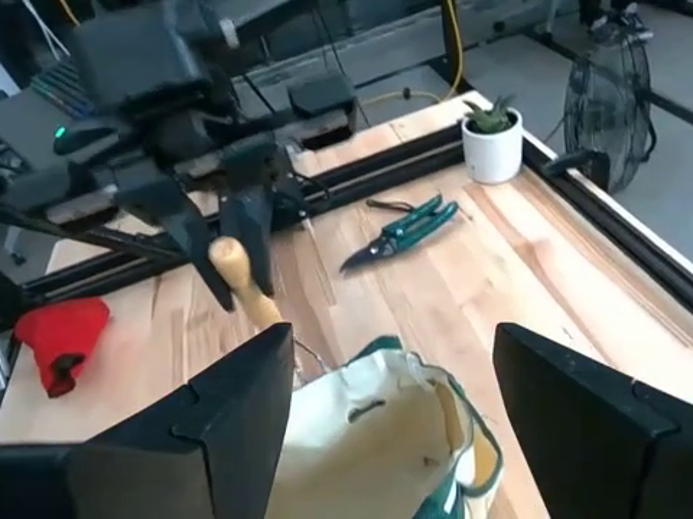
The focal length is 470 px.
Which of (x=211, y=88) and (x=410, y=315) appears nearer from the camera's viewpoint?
(x=211, y=88)

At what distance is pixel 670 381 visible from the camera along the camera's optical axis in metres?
0.38

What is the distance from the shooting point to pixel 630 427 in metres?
0.06

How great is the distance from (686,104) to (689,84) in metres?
0.19

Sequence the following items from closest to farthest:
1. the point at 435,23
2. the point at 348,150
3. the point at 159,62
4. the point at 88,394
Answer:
1. the point at 159,62
2. the point at 88,394
3. the point at 348,150
4. the point at 435,23

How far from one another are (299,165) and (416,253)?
29.9 centimetres

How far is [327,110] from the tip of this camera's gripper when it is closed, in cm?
17.0

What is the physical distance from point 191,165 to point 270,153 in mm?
45

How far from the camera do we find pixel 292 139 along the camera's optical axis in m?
0.26

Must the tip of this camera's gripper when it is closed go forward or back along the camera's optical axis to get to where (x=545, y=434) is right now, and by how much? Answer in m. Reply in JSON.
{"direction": "back", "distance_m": 0.025}

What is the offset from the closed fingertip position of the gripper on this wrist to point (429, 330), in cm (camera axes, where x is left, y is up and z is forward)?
(-7.3, -5.6, 37.4)

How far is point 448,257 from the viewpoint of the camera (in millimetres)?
549

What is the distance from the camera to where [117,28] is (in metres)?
0.19

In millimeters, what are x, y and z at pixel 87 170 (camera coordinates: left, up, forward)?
(134, 46, 244)

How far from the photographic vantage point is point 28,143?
0.97 m

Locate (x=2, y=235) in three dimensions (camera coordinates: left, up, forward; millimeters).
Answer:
(1903, 132, 2609)

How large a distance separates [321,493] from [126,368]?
30.7 cm

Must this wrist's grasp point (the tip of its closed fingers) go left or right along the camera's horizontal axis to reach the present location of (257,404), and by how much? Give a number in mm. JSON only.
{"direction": "left", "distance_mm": 28}

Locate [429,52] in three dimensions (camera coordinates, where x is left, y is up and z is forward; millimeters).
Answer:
(-533, 1330, 2975)

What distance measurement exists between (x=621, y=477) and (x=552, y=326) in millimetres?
421

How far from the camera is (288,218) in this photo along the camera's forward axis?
0.66 meters

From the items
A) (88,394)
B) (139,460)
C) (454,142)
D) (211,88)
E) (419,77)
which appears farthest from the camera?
(419,77)

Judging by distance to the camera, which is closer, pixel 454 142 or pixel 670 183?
pixel 454 142

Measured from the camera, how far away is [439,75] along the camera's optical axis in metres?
2.73

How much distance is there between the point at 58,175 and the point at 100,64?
72 millimetres

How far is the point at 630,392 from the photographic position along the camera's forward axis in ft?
0.23

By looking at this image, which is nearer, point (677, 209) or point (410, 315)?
point (410, 315)
